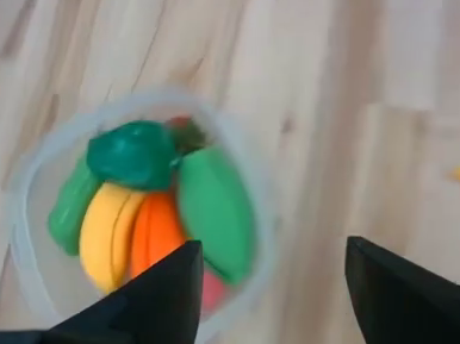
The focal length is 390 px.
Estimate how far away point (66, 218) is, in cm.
27.7
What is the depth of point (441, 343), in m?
0.063
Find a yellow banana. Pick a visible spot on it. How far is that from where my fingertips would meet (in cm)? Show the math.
Where the fingertips would meet: pixel (272, 256), depth ~ 11.0 cm
Yellow banana: pixel (111, 210), depth ~ 26.6 cm
Ahead = object depth - fingertip depth = 26.6 - 11.0 = 15.6 cm
Right of the fingertips ~ -9.6 cm
Down from the fingertips ~ -0.4 cm
Total distance = sqrt(ahead**2 + right**2 + down**2) = sqrt(15.6**2 + (-9.6)**2 + (-0.4)**2) = 18.3 cm
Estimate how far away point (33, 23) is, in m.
0.355
